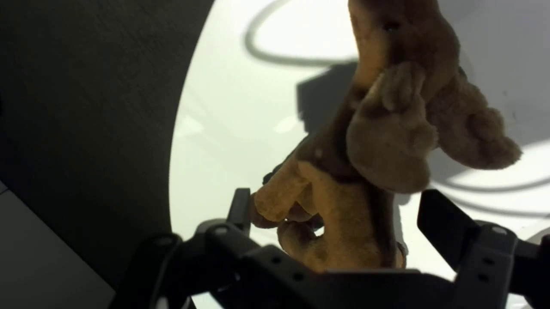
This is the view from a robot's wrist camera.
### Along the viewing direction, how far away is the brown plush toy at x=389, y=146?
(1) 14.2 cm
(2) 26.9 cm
1

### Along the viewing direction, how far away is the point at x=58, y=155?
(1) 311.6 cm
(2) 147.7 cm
2

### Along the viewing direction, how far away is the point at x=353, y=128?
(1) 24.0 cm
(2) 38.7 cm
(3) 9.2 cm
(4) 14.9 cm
4

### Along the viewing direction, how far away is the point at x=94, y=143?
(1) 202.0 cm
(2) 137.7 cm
2

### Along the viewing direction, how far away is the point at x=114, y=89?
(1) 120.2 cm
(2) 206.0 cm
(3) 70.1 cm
1

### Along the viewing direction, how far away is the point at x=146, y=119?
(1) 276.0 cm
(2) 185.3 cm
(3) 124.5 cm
3

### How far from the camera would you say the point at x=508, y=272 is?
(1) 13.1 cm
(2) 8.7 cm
2

